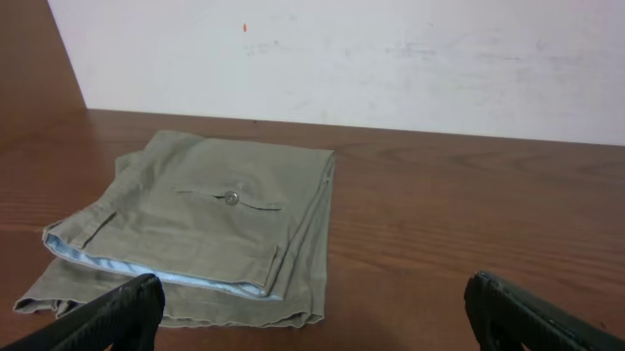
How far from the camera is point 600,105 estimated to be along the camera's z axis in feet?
1.746

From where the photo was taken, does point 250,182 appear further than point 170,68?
No

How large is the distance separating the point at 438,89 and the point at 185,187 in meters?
0.433

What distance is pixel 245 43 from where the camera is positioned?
544mm

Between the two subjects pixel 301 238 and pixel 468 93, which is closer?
pixel 301 238

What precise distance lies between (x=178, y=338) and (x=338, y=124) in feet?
1.464

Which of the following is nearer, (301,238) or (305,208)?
(301,238)

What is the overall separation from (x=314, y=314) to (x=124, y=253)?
0.591ft

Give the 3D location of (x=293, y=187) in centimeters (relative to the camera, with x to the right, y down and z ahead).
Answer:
(-2.3, 1.4, 38.9)

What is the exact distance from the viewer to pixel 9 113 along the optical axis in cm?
52.3

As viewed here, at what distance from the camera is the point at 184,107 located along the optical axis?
626 millimetres

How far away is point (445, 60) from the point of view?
20.59 inches

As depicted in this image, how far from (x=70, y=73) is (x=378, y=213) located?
0.622 meters

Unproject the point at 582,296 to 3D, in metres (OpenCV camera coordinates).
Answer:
(0.250, 0.112, 0.293)

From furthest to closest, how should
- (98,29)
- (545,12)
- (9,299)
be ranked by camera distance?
1. (98,29)
2. (545,12)
3. (9,299)

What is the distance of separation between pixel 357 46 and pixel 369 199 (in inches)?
10.49

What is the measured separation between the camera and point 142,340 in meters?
0.085

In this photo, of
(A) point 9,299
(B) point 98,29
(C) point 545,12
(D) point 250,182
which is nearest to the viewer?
(A) point 9,299

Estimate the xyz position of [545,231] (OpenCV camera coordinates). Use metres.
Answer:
(0.272, 0.065, 0.370)

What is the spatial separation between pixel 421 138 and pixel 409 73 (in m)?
0.116

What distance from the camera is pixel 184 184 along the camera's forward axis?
1.274ft

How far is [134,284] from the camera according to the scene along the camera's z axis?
8.2 centimetres

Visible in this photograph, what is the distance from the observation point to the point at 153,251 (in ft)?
0.977
